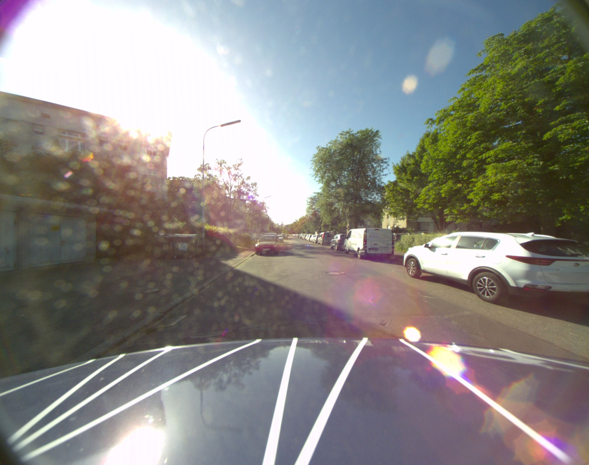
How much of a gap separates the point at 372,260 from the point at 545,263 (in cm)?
991

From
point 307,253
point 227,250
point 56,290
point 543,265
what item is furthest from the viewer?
point 227,250

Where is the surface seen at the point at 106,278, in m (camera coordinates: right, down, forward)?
(-6.90, 1.57, 7.53)

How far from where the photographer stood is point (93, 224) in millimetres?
11169

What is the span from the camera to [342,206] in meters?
34.2

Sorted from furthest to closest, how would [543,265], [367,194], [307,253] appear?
[367,194] > [307,253] > [543,265]

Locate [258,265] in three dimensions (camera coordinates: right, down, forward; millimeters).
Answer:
(-1929, 1637, 10888)

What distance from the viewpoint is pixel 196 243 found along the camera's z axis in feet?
39.7

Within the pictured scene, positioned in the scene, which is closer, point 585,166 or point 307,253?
point 585,166

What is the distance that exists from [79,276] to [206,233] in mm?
7259

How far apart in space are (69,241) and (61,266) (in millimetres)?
1243

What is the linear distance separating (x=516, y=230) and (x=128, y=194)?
29026mm

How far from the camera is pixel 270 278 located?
7.81 m

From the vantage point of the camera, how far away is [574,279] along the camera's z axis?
12.8 ft

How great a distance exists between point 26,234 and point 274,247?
11647 millimetres

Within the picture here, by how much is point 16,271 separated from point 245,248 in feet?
49.9

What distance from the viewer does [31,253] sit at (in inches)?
339

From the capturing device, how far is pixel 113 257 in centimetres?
1147

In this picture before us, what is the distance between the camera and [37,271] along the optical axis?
27.8 feet

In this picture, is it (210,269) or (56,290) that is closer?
(56,290)

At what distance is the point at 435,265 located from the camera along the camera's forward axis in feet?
20.8

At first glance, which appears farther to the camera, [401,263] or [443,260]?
[401,263]

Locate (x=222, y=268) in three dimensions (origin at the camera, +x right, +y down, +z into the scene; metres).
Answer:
(-3.55, 1.64, 10.00)
